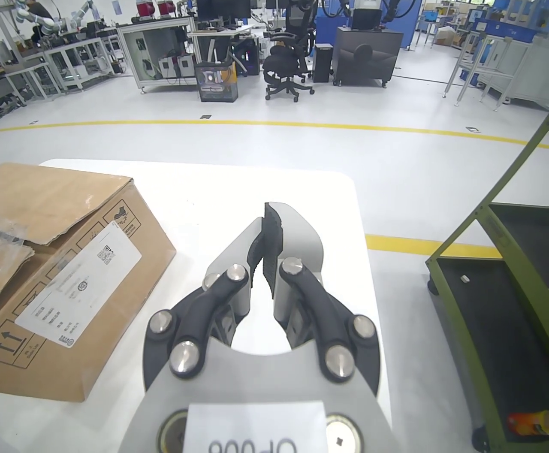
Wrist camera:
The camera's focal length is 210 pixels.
> which is nearer, the point at (484, 179) or the white label at (77, 292)
white label at (77, 292)
> camera to the point at (421, 54) distance pls
(in inches) Digits only.
175.2
> Work out how far the point at (394, 385) is from the camera's viewpoint. (in inches) Digits only.
26.8
> Is the point at (131, 26) at a shallower depth than the point at (143, 169)?
no
